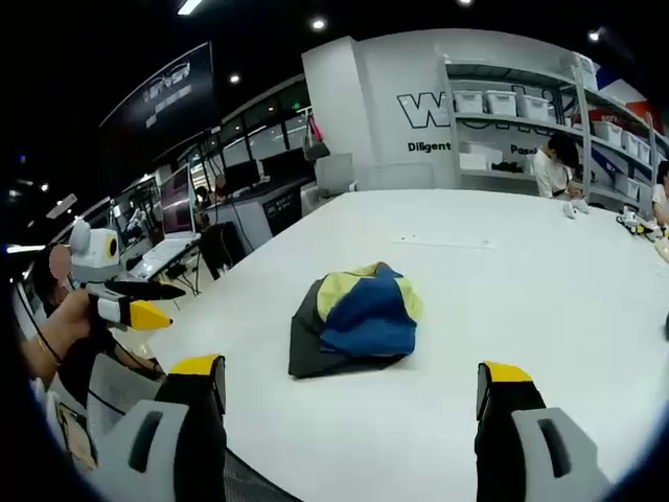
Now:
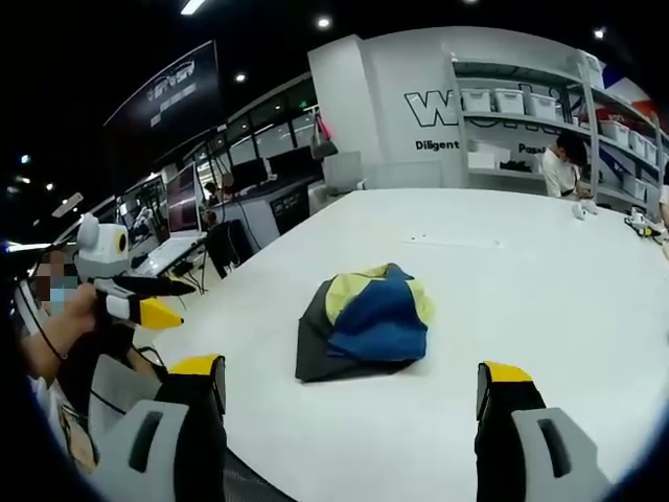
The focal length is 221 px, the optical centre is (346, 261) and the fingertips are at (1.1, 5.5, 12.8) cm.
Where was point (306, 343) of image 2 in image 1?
[299, 340]
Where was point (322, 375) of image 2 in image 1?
[315, 371]
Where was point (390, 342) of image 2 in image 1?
[380, 338]
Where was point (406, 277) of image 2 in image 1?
[395, 275]
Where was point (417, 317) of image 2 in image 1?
[406, 314]
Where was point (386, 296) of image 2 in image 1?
[375, 294]
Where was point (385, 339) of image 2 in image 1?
[375, 335]
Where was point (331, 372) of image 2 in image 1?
[324, 368]
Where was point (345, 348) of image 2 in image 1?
[337, 345]
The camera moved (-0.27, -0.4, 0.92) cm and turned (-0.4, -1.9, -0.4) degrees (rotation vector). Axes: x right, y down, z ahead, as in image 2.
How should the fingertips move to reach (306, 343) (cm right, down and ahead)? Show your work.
Same point in image 1: (299, 340)
Lens distortion: small
With the camera's turn undone = (299, 340) rotated by (0.4, 1.9, 0.4) degrees = (306, 337)
Parallax in y = 337 - 343 = -6 px, too small to triangulate
Depth by eye ≈ 31.6 cm
Right of the camera ≈ -6.1 cm
Down from the camera ≈ 12.5 cm
Offset = (right, down, depth) - fingertips = (-6.1, 12.5, 31.6) - (1.1, 5.5, 12.8) = (-7.2, 7.0, 18.8) cm
Between the fingers? no
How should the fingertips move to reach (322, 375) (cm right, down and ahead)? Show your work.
Same point in image 1: (315, 371)
Lens distortion: small
With the camera's turn undone = (315, 371) rotated by (0.4, 1.9, 0.4) degrees = (322, 368)
Parallax in y = 368 - 375 = -7 px, too small to triangulate
Depth by eye ≈ 26.2 cm
Right of the camera ≈ -3.2 cm
Down from the camera ≈ 15.1 cm
Offset = (right, down, depth) - fingertips = (-3.2, 15.1, 26.2) - (1.1, 5.5, 12.8) = (-4.3, 9.6, 13.4) cm
Between the fingers? no
